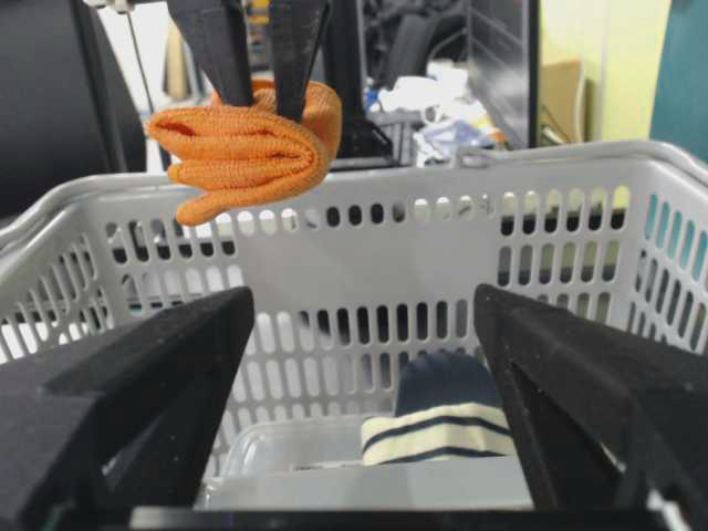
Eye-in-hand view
How far is the cloth located at [248, 151] from where the picture was taken?
A. 51.8 cm
B. 26.1 cm
Answer: B
What's the spatial distance between the cloth located at [248, 151] and the point at [167, 237]?
A. 31.4 cm
B. 10.6 cm
C. 18.2 cm
Answer: C
Work out how far the point at [703, 428] is from the camera's viewpoint.
A. 2.0 cm
B. 4.0 cm
C. 7.9 cm
Answer: C
Depth reading at the point at [128, 353]?
A. 17.8 cm
B. 10.5 cm
Answer: B
i need the depth for the point at [561, 356]
A. 18.6 cm
B. 11.7 cm
Answer: B
